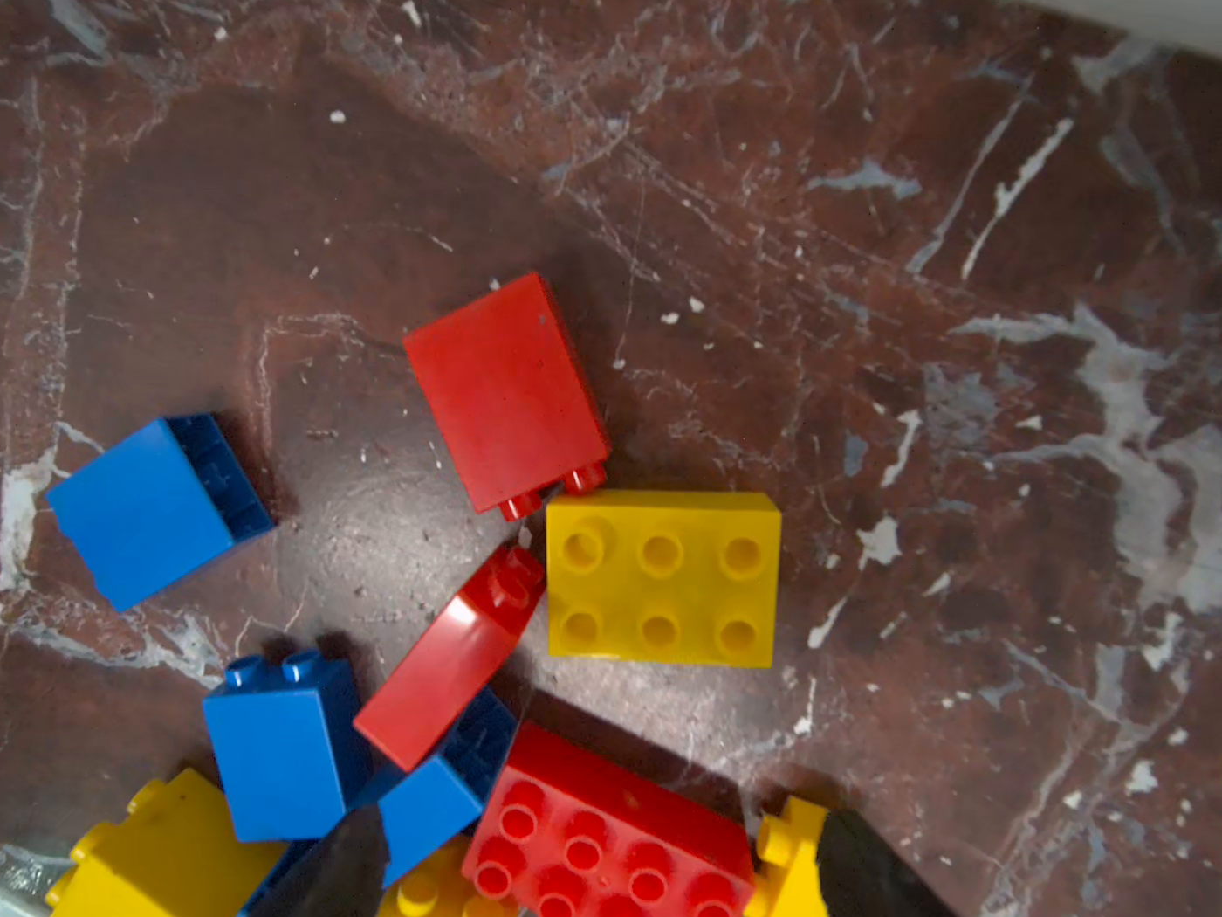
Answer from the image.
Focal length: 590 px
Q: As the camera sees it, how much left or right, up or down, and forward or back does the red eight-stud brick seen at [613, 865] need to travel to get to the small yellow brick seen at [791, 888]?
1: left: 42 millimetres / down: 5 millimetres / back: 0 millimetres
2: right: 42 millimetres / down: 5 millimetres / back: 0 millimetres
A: 2
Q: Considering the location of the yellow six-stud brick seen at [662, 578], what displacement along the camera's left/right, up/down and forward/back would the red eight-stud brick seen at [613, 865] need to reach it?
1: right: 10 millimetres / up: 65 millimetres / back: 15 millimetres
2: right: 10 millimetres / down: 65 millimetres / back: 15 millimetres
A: 1
